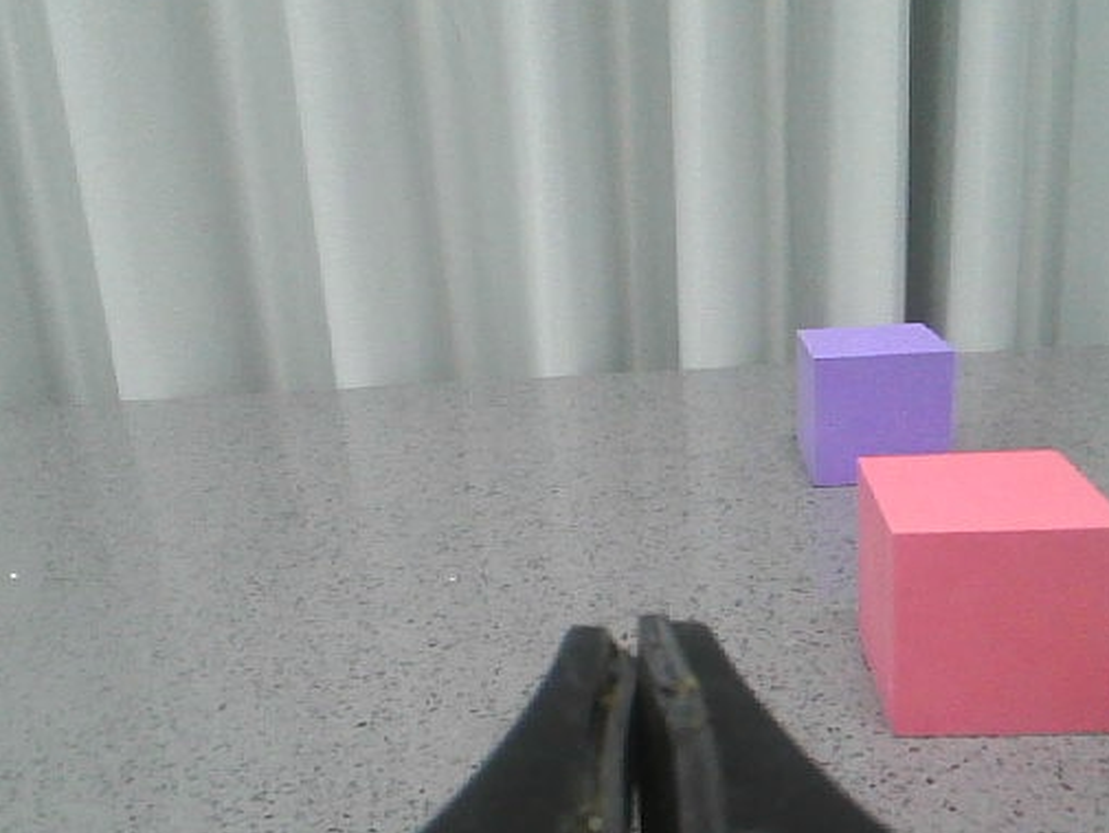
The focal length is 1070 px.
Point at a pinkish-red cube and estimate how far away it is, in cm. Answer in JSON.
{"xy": [993, 552], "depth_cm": 27.7}
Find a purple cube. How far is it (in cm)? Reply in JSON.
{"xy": [872, 383], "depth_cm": 47.0}
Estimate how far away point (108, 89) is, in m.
0.663
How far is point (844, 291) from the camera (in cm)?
71.2
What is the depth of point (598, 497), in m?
0.489
